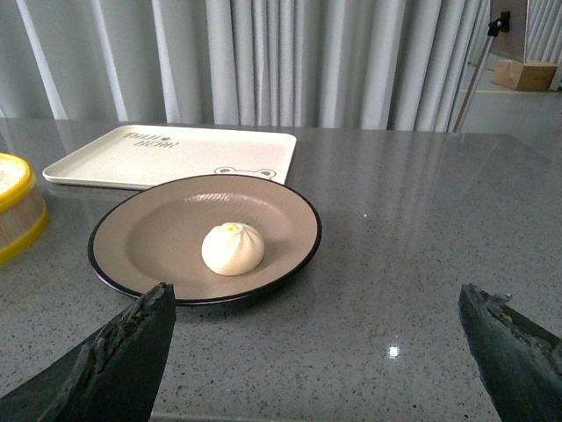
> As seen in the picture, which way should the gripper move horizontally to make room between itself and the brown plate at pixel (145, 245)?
Right
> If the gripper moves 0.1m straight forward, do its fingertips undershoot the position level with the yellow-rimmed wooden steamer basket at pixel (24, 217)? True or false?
True
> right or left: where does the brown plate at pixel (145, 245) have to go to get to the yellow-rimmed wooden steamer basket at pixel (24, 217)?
Left
